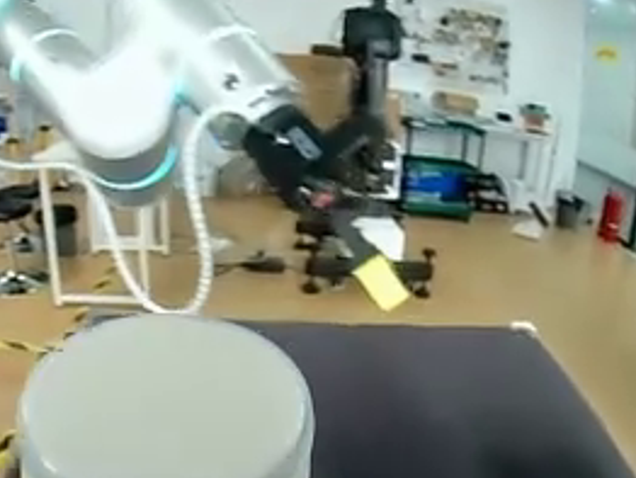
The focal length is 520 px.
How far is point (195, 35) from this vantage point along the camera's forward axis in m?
0.436

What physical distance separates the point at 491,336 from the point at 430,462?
0.313 m

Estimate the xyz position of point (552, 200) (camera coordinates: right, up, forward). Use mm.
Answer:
(2345, 430, 4723)

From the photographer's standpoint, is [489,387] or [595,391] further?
[595,391]

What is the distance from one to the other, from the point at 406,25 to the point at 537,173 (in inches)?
73.15

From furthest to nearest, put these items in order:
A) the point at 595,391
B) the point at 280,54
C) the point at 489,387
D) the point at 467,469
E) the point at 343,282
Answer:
the point at 280,54, the point at 343,282, the point at 595,391, the point at 489,387, the point at 467,469

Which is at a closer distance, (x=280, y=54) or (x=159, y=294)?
(x=159, y=294)

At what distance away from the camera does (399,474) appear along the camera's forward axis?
46.9cm

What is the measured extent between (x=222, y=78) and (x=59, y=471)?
0.413 m

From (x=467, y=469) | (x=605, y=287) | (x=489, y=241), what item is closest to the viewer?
(x=467, y=469)

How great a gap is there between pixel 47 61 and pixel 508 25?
4666 mm

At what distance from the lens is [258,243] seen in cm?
314.0

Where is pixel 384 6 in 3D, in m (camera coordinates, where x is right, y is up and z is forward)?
(0.395, 1.189, 2.446)

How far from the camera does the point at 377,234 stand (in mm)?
2671

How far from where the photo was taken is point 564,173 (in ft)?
15.707

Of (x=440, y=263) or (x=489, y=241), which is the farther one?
(x=489, y=241)

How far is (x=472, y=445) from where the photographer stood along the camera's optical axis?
0.517m

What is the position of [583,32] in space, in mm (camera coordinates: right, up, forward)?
(2734, 2050, 4316)

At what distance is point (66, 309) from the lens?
6.948 ft

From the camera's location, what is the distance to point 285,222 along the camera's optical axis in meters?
3.536

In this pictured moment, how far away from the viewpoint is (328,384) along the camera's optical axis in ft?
1.965

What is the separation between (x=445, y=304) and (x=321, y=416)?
2185 mm

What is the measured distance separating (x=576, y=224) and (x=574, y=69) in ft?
5.041
